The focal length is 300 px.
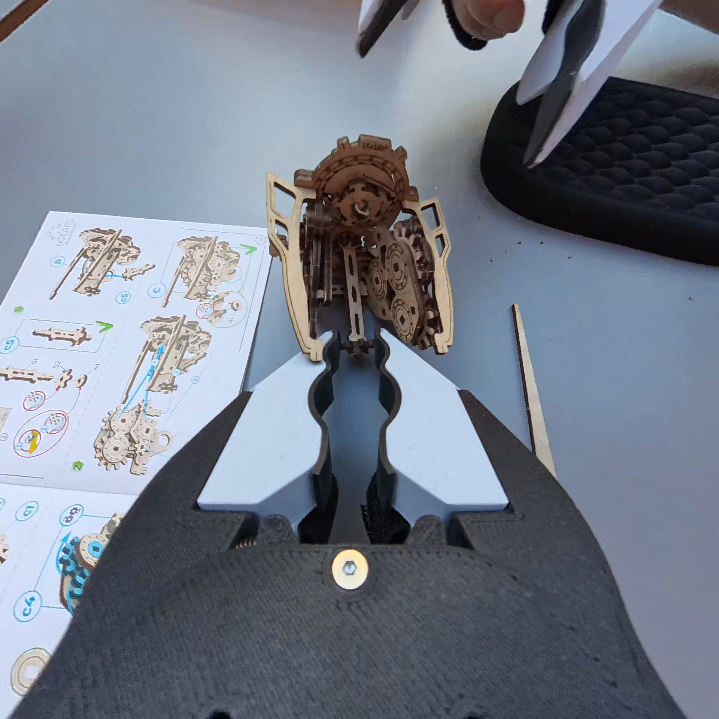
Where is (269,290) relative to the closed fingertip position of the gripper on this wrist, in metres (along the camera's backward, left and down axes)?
(-0.019, 0.051, -0.025)

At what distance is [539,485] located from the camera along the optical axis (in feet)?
0.220

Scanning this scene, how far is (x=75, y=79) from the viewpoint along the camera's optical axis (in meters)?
0.226

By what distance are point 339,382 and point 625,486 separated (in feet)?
0.469

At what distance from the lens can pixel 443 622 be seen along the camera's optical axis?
0.044 m

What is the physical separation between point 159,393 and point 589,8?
9.18 inches

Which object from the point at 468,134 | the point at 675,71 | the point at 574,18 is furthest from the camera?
the point at 675,71

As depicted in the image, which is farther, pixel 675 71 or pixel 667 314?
pixel 675 71

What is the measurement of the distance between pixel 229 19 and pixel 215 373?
1.021 feet

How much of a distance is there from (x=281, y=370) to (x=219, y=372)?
0.220ft

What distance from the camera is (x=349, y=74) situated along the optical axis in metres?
0.234

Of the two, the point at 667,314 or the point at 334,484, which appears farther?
the point at 667,314

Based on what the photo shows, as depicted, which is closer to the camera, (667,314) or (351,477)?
(351,477)

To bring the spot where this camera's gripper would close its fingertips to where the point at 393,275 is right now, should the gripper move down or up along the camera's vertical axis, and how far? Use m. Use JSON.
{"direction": "up", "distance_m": 0.023}

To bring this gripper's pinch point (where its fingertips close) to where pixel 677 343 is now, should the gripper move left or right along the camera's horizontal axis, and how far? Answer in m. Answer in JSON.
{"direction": "right", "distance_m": 0.174}

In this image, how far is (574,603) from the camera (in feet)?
0.162

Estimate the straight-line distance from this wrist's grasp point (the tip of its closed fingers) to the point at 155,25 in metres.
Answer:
0.326

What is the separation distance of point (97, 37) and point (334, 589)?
0.410 m

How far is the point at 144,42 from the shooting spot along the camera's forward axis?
0.242 m

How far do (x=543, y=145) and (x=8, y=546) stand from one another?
0.880 ft

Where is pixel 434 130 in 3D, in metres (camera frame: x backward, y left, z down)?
(-0.215, -0.054, -0.163)

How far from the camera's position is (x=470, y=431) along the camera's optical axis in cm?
8.0

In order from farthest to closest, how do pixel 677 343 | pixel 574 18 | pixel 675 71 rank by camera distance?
pixel 675 71 > pixel 677 343 > pixel 574 18

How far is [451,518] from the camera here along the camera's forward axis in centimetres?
6.3

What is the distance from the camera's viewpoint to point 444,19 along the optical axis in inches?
10.14

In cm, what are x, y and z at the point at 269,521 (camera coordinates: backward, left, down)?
(-6.0, 1.8, 3.2)

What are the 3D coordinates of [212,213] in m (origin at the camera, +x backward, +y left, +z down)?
(-0.189, 0.092, -0.091)
